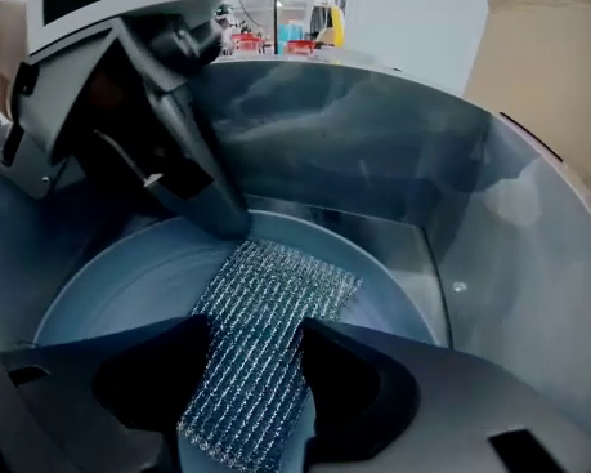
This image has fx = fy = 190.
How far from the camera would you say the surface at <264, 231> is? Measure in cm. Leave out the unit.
14.7
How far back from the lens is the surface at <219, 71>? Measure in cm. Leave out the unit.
10.0
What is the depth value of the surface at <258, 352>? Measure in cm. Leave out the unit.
9.8
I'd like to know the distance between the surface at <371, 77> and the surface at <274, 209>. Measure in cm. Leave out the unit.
13.7
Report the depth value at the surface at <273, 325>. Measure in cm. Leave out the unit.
10.5
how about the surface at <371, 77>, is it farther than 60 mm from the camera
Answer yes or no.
Yes
